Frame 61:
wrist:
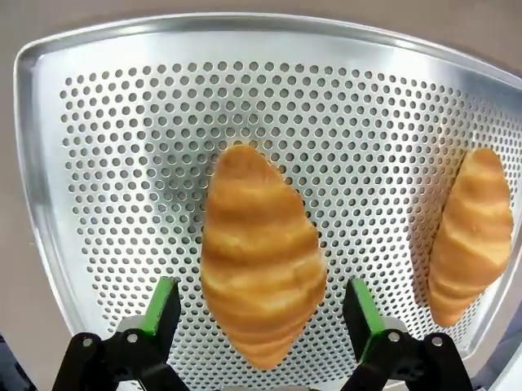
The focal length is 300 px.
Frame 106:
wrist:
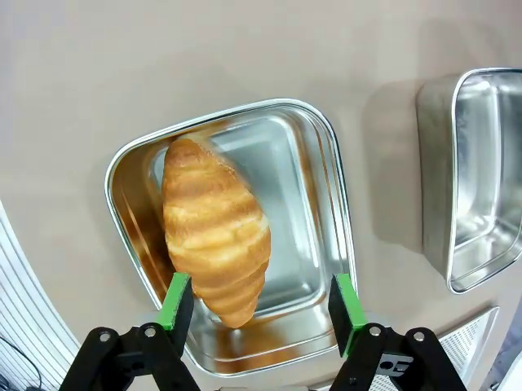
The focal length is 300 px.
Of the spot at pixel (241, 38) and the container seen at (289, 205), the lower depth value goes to the spot at pixel (241, 38).
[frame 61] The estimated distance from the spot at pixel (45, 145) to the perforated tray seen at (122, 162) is 54 millimeters.
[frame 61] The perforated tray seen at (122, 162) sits 151 millimeters from the camera.
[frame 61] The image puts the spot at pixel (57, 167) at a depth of 146 millimeters.
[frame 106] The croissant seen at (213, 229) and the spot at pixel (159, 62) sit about 117 millimeters from each other.
